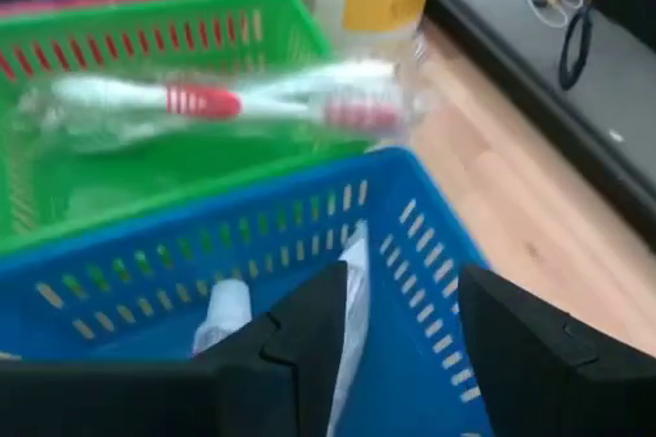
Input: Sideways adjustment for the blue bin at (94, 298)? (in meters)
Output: 0.104 m left
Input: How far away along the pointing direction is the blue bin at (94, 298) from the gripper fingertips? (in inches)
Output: About 1.0 in
